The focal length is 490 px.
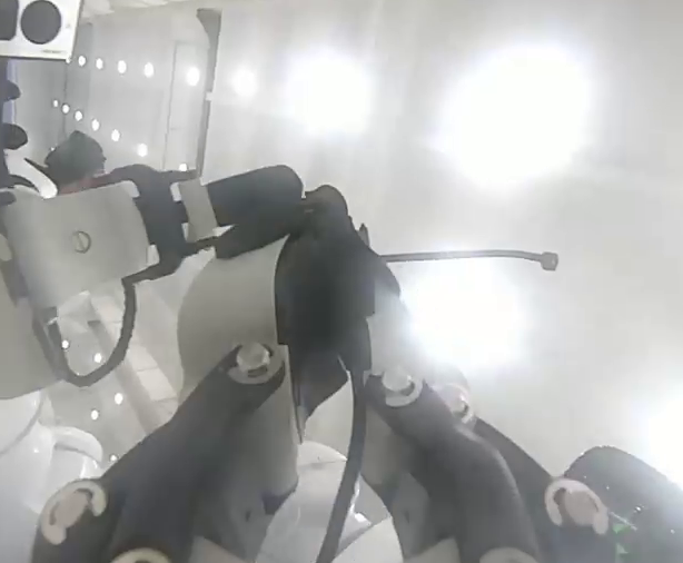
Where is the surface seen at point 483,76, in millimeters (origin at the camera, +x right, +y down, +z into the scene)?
(1223, -1797, 4202)

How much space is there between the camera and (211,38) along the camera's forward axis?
20.588ft

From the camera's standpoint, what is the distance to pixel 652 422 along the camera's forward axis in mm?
3534

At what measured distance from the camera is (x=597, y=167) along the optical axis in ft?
11.99

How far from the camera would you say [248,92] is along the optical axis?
5969 millimetres

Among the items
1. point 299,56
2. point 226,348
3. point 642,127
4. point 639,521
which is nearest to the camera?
point 226,348

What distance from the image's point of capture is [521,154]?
401.1cm

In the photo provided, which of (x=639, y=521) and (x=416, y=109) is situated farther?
(x=416, y=109)

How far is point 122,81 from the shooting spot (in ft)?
22.01

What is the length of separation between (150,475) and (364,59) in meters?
5.46

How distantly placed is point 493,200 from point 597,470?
12.546 feet

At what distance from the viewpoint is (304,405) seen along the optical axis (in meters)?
0.12

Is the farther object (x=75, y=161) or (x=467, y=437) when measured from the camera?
(x=75, y=161)

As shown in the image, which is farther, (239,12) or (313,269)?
(239,12)

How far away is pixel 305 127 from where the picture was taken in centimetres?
546.5

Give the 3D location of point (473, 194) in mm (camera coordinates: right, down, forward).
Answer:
(1151, -787, 4312)

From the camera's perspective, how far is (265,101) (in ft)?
19.03

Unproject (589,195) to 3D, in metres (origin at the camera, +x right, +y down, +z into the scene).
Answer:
(1.850, -0.665, 3.702)

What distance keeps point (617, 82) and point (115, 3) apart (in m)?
5.93

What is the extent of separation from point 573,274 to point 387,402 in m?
4.10

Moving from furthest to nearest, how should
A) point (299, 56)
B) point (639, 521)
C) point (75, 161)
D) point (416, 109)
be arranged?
1. point (299, 56)
2. point (416, 109)
3. point (75, 161)
4. point (639, 521)

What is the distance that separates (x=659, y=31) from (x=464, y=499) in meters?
4.36

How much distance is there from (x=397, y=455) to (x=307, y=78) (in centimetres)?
585.3
